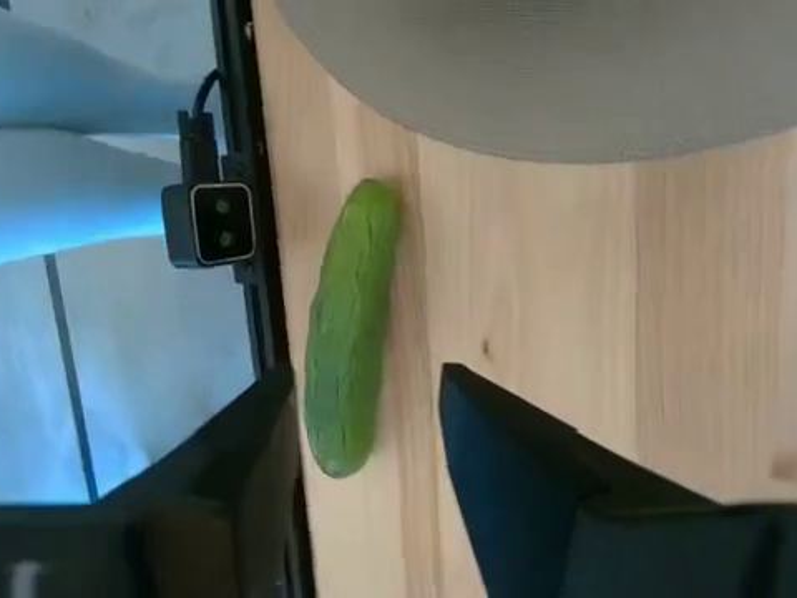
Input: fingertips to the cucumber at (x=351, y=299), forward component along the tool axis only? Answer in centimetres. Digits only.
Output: 15.0
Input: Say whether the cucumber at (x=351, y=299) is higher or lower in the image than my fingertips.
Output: higher
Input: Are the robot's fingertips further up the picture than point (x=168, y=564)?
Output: yes
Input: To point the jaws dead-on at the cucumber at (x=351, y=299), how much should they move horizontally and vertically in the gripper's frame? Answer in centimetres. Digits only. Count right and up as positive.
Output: 0.3, -3.7
